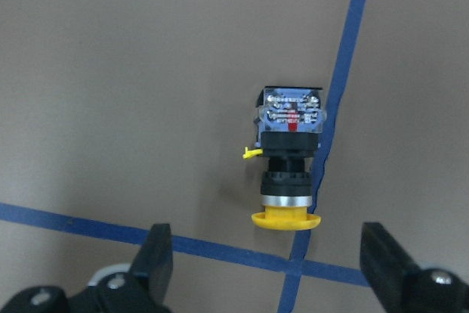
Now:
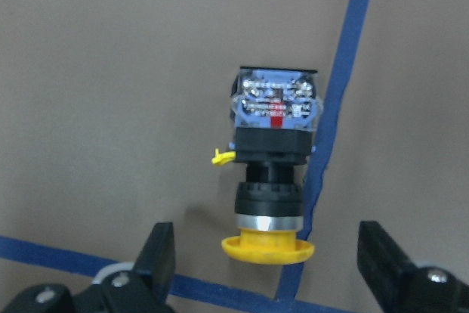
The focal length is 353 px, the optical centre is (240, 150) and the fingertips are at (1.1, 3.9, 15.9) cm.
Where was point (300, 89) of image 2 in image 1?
[309, 102]
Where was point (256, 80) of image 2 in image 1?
[277, 96]
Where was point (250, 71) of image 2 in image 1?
[272, 89]
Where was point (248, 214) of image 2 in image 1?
[272, 195]
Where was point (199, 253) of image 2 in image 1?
[231, 225]
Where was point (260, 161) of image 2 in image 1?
[280, 156]
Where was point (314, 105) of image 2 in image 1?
[320, 113]
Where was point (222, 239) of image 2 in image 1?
[251, 213]
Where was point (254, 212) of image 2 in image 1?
[276, 193]
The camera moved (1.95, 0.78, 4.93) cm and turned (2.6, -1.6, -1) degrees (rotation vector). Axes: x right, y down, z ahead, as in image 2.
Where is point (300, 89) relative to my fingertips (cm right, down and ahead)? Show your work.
In image 1: (309, 102)
Lens distortion: small
With the camera's turn undone = (309, 102) rotated by (-2.6, 1.6, 1) degrees = (320, 119)
Parallax in y = 119 - 89 = 30 px
Pixels from centre = 119 - 150 = -31 px
Depth = (focal length * move down - pixels from centre * move ahead) / parallax = (353 * 0.78 - (-31) * 4.93) / 30 = (275.34 - (-152.83)) / 30 = 428.17 / 30 = 14.3 cm
Right of the camera = (x - centre x) * depth / focal length = (300 - 240) * 14.3 / 353 = 2.4 cm
Down from the camera = (y - centre y) * depth / focal length = (89 - 150) * 14.3 / 353 = -2.5 cm
From the fingertips = (right, down, depth) - fingertips = (2.4, -2.5, 14.3) - (1.1, 3.9, 15.9) = (1.3, -6.4, -1.6) cm
Would closing now pinch that exact spot? no
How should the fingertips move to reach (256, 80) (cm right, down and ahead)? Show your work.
In image 1: (277, 96)
Lens distortion: small
With the camera's turn undone = (277, 96) rotated by (-2.6, 1.6, 1) degrees = (288, 113)
Parallax in y = 113 - 80 = 33 px
Pixels from centre = 113 - 150 = -37 px
Depth = (focal length * move down - pixels from centre * move ahead) / parallax = (353 * 0.78 - (-37) * 4.93) / 33 = (275.34 - (-182.41)) / 33 = 457.75 / 33 = 13.9 cm
Right of the camera = (x - centre x) * depth / focal length = (256 - 240) * 13.9 / 353 = 0.6 cm
Down from the camera = (y - centre y) * depth / focal length = (80 - 150) * 13.9 / 353 = -2.8 cm
From the fingertips = (right, down, depth) - fingertips = (0.6, -2.8, 13.9) - (1.1, 3.9, 15.9) = (-0.5, -6.7, -2.0) cm
Would closing now pinch that exact spot? no
